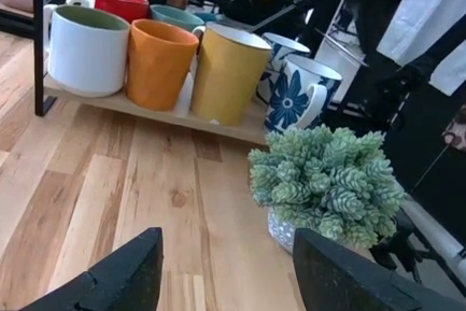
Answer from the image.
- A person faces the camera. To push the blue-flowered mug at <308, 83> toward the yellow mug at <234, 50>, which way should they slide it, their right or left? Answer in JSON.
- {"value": "right"}
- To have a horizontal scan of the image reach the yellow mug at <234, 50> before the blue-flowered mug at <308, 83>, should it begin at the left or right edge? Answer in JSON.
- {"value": "left"}
